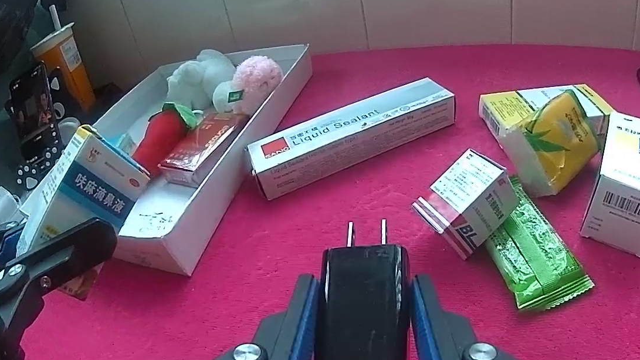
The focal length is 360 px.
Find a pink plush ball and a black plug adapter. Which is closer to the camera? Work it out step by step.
Pink plush ball: pixel (258, 74), depth ~ 30.6 cm
Black plug adapter: pixel (363, 312), depth ~ 10.8 cm
Comparison: 10.8 < 30.6
Closer to the camera: black plug adapter
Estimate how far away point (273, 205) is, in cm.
26.8
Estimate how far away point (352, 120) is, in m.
0.28
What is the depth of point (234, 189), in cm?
27.8
